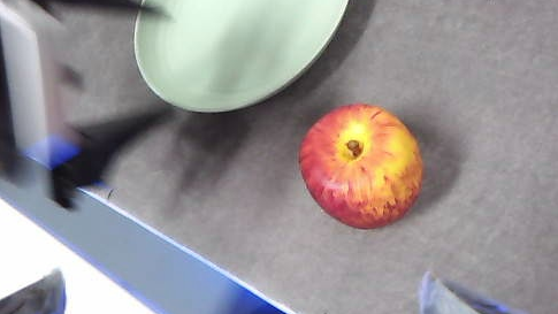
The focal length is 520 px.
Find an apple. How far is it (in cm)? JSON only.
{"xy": [361, 167], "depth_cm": 28.9}
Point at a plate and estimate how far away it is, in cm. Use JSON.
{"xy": [244, 9], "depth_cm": 45.1}
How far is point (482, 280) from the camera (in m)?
0.302
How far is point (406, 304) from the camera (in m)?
0.316
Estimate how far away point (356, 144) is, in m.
0.301
